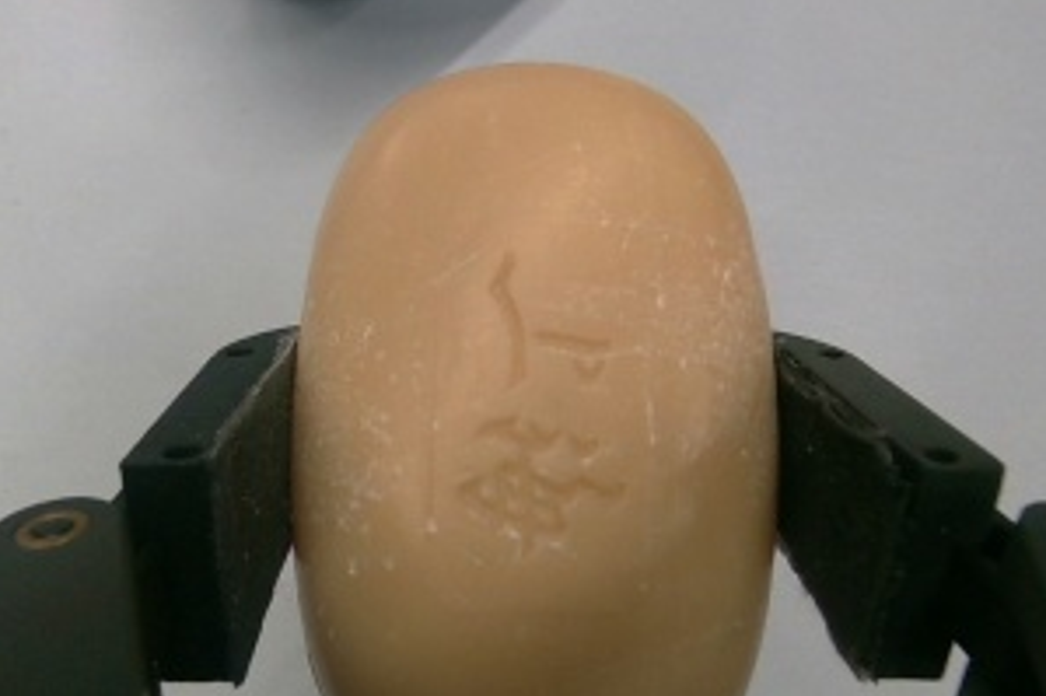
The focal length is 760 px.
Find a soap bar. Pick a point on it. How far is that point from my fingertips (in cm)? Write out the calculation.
Where the fingertips would meet: pixel (513, 369), depth ≈ 10.8 cm
Soap bar: pixel (536, 424), depth ≈ 7.9 cm
Ahead = object depth − fingertip depth = 7.9 − 10.8 = -2.9 cm
Right of the fingertips ≈ 0.1 cm
Down from the fingertips ≈ 0.7 cm
Distance = √(ahead² + right² + down²) = √((-2.9)² + 0.1² + 0.7²) = 3.0 cm
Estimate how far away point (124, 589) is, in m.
0.064
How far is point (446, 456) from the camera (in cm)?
7.9
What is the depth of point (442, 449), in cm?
7.9
